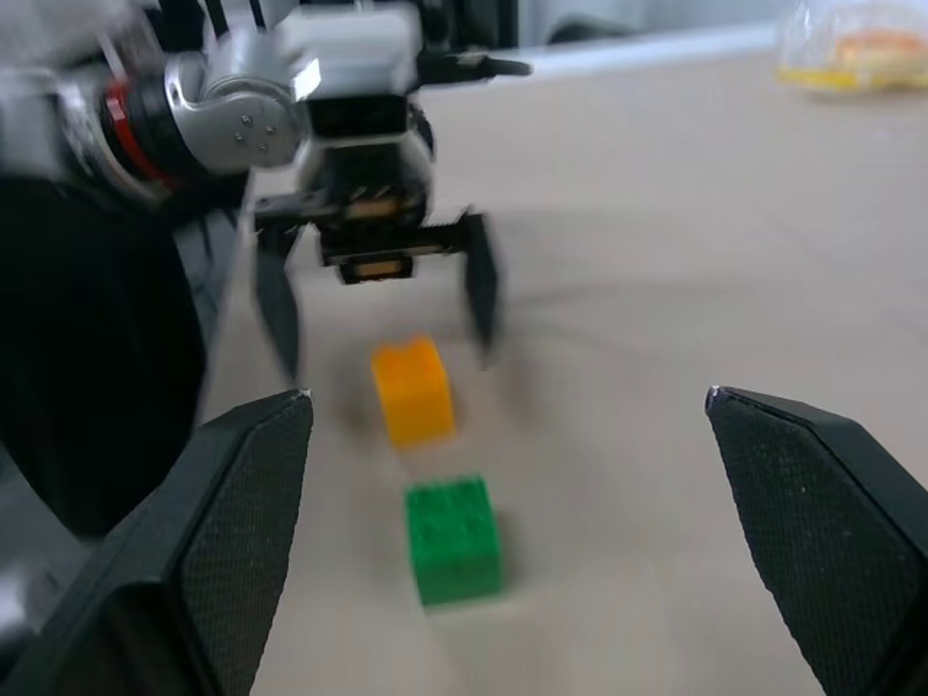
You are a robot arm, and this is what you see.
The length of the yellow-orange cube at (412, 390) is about 4.8 cm.
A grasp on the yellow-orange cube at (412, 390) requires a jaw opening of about 3.0 cm.
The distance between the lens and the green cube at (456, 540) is 18.7 cm.
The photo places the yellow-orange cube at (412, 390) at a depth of 24.8 cm.
